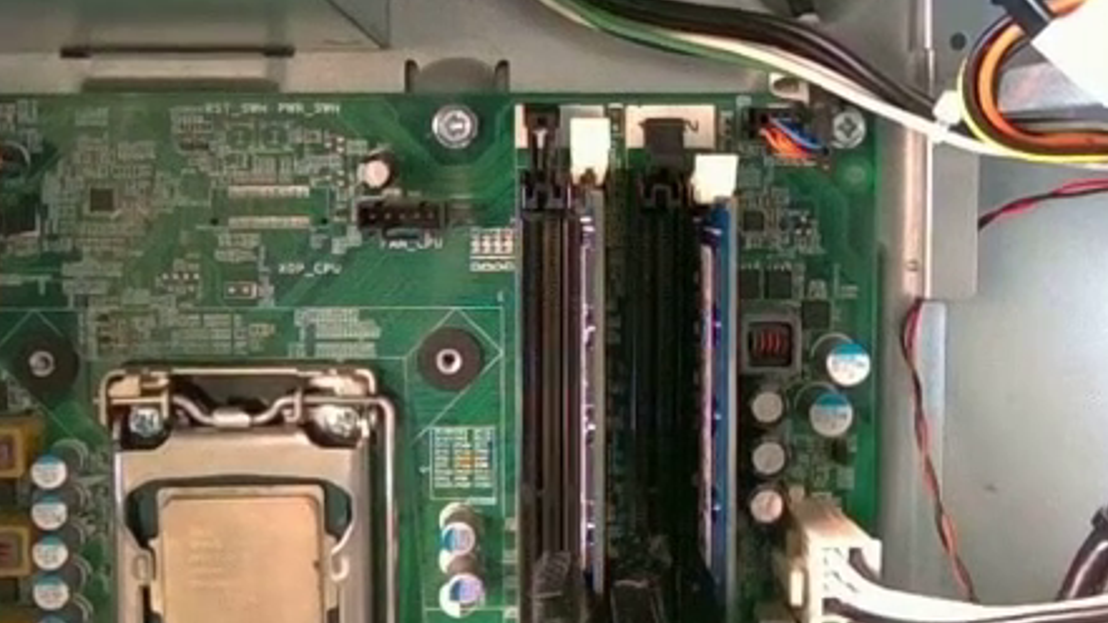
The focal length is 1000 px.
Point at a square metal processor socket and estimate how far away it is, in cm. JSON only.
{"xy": [242, 551], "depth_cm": 18.1}
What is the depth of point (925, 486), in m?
0.196
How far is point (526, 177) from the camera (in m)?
0.183
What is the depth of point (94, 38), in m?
0.175
